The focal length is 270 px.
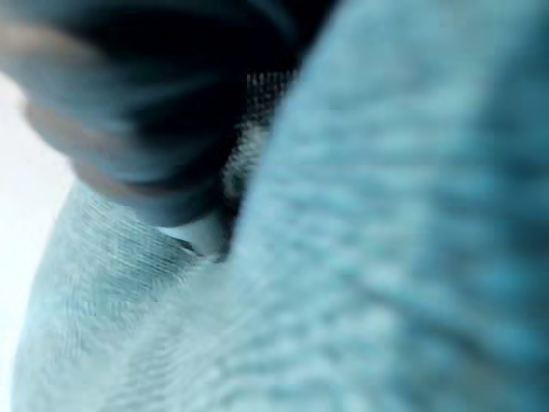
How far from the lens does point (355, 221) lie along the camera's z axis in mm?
62

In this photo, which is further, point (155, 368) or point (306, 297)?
point (155, 368)

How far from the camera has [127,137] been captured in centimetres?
5.3

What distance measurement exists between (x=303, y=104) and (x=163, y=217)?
51 mm

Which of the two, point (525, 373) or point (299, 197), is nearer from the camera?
point (525, 373)

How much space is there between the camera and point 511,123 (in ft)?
0.154

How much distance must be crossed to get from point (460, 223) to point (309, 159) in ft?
0.122

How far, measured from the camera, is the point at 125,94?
4.6 centimetres

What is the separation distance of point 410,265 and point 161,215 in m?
0.061

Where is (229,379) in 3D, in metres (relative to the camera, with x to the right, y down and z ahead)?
(-0.009, 0.043, 0.073)

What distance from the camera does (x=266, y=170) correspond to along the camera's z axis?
0.203 feet

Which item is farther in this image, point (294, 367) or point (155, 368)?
point (155, 368)

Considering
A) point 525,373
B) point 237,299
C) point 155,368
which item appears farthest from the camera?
point 155,368

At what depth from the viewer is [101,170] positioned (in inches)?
2.51

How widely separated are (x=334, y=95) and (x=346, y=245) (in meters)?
0.038

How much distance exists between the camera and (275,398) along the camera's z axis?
0.060 meters

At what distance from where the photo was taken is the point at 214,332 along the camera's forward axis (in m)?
0.093

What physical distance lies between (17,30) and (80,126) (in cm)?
1.7

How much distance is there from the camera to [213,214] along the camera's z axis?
0.082 m

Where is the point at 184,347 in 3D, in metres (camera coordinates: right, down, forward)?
(-0.030, 0.050, 0.104)

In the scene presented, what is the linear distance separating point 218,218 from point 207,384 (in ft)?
0.162

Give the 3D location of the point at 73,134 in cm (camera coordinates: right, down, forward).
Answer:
(-3.9, -1.7, 5.7)

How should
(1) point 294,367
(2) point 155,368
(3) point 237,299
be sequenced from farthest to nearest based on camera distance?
1. (2) point 155,368
2. (3) point 237,299
3. (1) point 294,367
